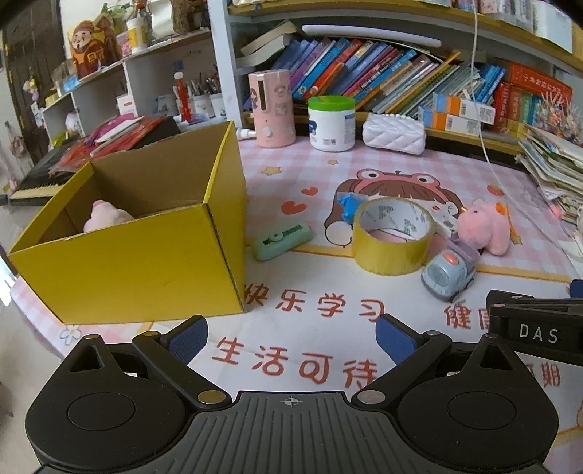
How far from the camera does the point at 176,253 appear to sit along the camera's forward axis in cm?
18.5

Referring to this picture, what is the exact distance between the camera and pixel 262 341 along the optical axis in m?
0.22

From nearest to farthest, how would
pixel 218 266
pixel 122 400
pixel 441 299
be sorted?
pixel 122 400, pixel 218 266, pixel 441 299

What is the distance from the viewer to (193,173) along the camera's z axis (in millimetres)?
358

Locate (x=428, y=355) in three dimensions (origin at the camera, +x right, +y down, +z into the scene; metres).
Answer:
(0.045, 0.035, 0.078)

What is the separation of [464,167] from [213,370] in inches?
21.18

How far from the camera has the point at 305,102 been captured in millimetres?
594

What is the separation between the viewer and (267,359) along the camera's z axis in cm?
20.9

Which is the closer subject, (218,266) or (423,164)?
(218,266)

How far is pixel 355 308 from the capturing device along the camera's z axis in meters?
0.24

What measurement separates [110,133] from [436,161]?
2.850ft

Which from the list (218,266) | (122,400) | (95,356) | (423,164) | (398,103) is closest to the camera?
(122,400)

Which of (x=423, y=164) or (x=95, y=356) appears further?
(x=423, y=164)

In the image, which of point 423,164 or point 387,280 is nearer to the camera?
point 387,280

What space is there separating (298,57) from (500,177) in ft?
1.74

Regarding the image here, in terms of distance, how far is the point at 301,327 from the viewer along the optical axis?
23.0 centimetres

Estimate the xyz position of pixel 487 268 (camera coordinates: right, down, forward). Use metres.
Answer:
(0.224, 0.020, 0.255)

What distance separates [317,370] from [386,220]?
0.641 ft

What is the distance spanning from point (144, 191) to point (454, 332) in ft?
1.43

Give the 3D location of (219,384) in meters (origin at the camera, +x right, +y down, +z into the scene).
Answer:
(-0.059, 0.107, 0.194)

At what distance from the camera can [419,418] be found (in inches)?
1.92

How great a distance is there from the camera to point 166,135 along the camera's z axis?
26.06 inches

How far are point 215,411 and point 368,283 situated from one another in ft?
0.74
